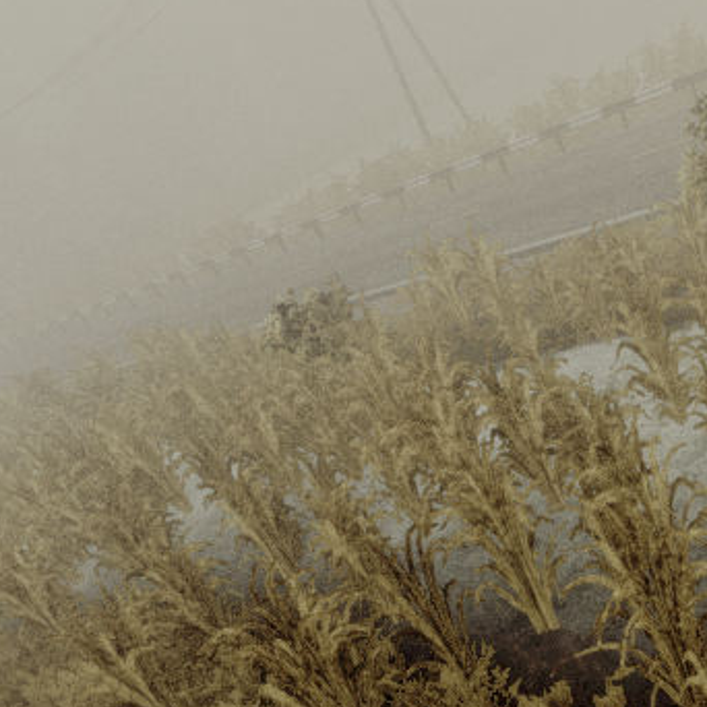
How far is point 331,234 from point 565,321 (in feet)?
59.5

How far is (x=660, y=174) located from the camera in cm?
1322

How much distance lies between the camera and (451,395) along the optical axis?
27.5 feet

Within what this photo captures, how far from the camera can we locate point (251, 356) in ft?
41.4

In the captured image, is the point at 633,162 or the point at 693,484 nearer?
the point at 693,484

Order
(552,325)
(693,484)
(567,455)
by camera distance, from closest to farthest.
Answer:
(693,484) → (567,455) → (552,325)

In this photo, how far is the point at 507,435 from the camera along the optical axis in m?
6.76

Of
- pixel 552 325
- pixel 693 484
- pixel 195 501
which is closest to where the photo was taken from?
pixel 693 484

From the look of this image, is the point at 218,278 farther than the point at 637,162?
Yes

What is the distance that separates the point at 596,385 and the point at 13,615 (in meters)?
8.03

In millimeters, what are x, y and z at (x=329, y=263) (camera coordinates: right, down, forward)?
(-547, -2713, 20765)

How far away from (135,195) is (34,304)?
23.1 metres

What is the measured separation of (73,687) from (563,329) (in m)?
8.04

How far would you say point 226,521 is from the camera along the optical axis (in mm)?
7926

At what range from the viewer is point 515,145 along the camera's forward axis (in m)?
20.2

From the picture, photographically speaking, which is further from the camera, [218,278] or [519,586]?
[218,278]

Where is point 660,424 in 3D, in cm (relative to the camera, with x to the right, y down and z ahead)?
(369, 85, 740)

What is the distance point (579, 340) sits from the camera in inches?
385
